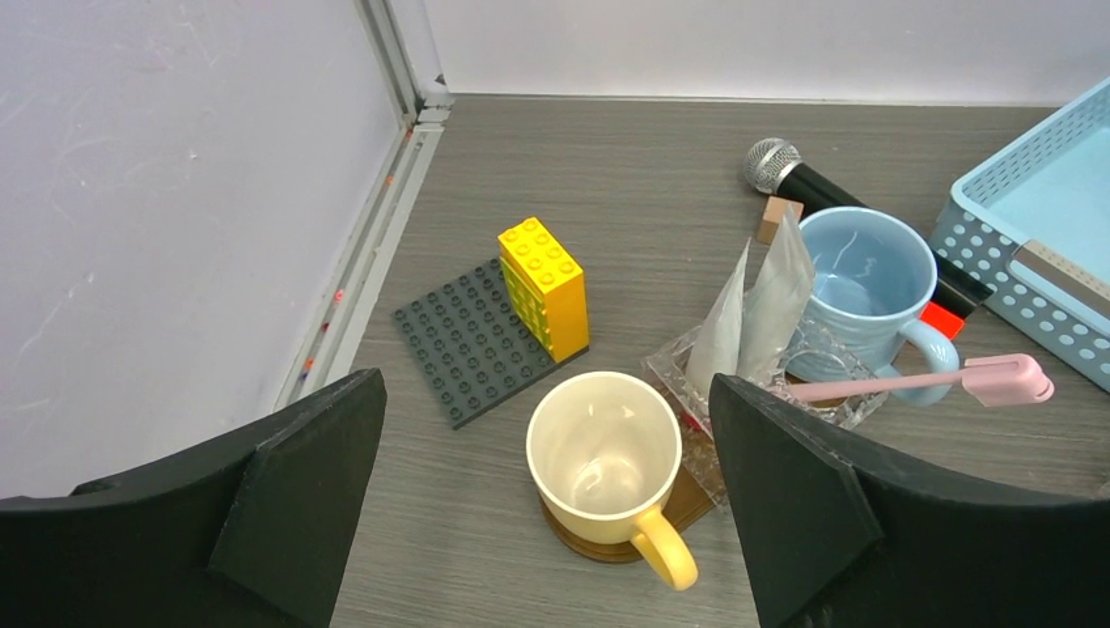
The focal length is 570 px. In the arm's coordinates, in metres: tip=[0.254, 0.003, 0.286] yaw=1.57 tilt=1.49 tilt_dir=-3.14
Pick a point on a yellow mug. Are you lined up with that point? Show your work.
Yellow mug: at (602, 445)
Spot straight below the gripper: (587, 582)
Error right in the picture ≈ 0.015 m
Error up in the picture ≈ 0.073 m
Picture right, in the arm's axes = (cos(yaw), sin(yaw)) = (cos(1.57), sin(1.57)) = (0.001, 1.000)
Picture up, in the arm's axes = (-sin(yaw), cos(yaw)) = (-1.000, 0.001)
Move = error right · picture right + error up · picture up = 0.015 · (0.001, 1.000) + 0.073 · (-1.000, 0.001) = (-0.073, 0.015) m
Target = tip + move = (0.254, 0.003) + (-0.073, 0.015) = (0.181, 0.018) m
Distance to move = √((-0.073)² + 0.015²) = 0.075 m
Lined up (within 0.02 m)? 0.075 ≥ 0.02, so no
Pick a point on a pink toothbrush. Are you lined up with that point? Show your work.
Pink toothbrush: at (1004, 380)
Spot straight below the gripper: (587, 582)
Error right in the picture ≈ 0.190 m
Error up in the picture ≈ 0.045 m
Picture right, in the arm's axes = (cos(yaw), sin(yaw)) = (cos(1.57), sin(1.57)) = (0.001, 1.000)
Picture up, in the arm's axes = (-sin(yaw), cos(yaw)) = (-1.000, 0.001)
Move = error right · picture right + error up · picture up = 0.190 · (0.001, 1.000) + 0.045 · (-1.000, 0.001) = (-0.045, 0.190) m
Target = tip + move = (0.254, 0.003) + (-0.045, 0.190) = (0.209, 0.193) m
Distance to move = √((-0.045)² + 0.190²) = 0.195 m
Lined up (within 0.02 m)? 0.195 ≥ 0.02, so no
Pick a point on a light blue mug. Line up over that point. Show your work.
Light blue mug: at (868, 254)
Spot straight below the gripper: (587, 582)
Error right in the picture ≈ 0.213 m
Error up in the picture ≈ 0.198 m
Picture right, in the arm's axes = (cos(yaw), sin(yaw)) = (cos(1.57), sin(1.57)) = (0.001, 1.000)
Picture up, in the arm's axes = (-sin(yaw), cos(yaw)) = (-1.000, 0.001)
Move = error right · picture right + error up · picture up = 0.213 · (0.001, 1.000) + 0.198 · (-1.000, 0.001) = (-0.198, 0.213) m
Target = tip + move = (0.254, 0.003) + (-0.198, 0.213) = (0.056, 0.216) m
Distance to move = √((-0.198)² + 0.213²) = 0.291 m
Already lined up (within 0.02 m)? 0.291 ≥ 0.02, so no
